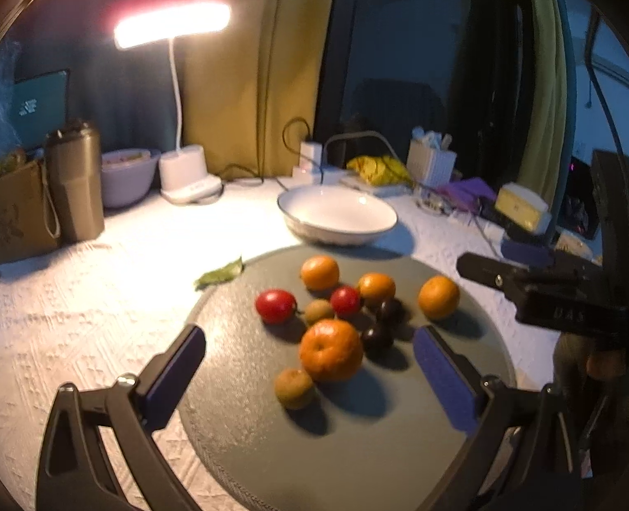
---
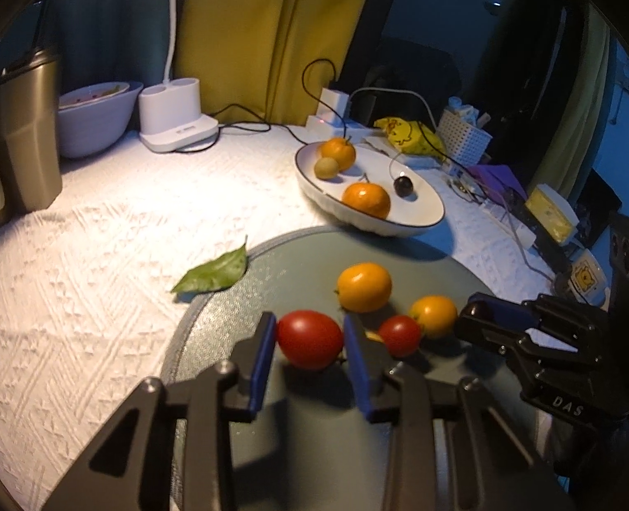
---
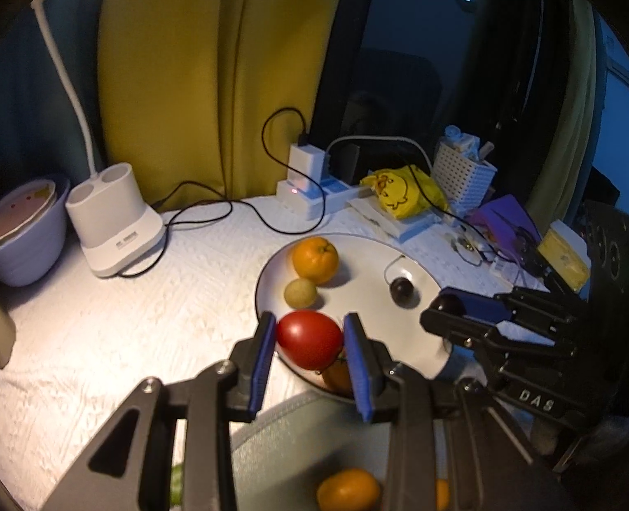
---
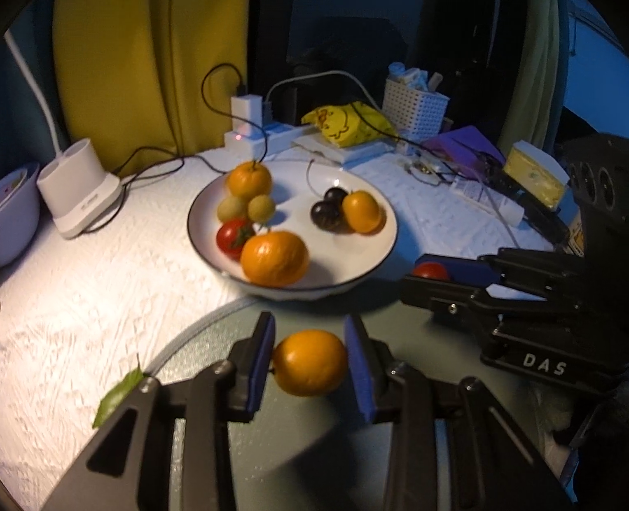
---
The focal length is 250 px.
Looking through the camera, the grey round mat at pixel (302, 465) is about 3.9 inches away.
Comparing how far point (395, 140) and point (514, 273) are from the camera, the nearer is point (514, 273).
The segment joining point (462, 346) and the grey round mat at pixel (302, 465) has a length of 5.5 inches.
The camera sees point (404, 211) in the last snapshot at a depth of 10.6 inches.
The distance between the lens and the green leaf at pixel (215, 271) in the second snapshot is 6.2 inches.
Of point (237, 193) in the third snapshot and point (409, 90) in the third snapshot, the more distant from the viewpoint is point (409, 90) in the third snapshot.
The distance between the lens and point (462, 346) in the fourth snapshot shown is 6.3 inches.
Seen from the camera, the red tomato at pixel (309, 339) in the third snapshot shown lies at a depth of 4.3 inches.
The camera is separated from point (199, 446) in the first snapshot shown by 4.3 inches.
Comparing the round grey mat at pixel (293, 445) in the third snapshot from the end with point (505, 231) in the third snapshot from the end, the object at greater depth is point (505, 231) in the third snapshot from the end.
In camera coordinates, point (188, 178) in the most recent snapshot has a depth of 10.9 inches.
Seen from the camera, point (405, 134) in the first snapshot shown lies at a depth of 28.6 inches.
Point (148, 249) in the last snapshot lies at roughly 7.5 inches from the camera.
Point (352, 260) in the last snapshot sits 7.8 inches from the camera.
